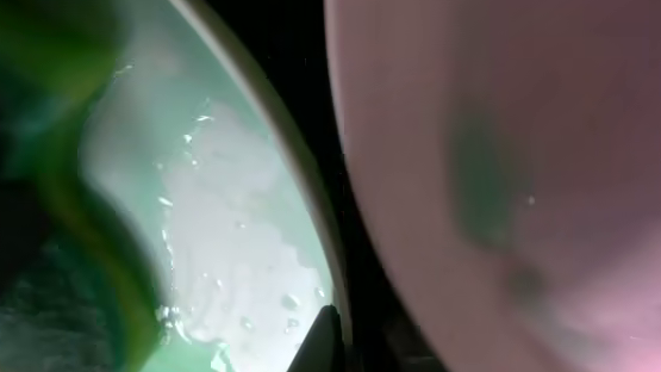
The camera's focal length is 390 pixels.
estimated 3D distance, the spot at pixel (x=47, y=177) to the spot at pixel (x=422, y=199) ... 94 mm
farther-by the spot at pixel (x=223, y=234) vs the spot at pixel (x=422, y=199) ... 20 mm
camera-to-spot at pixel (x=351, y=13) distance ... 69 mm
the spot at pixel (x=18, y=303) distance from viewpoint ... 108 mm
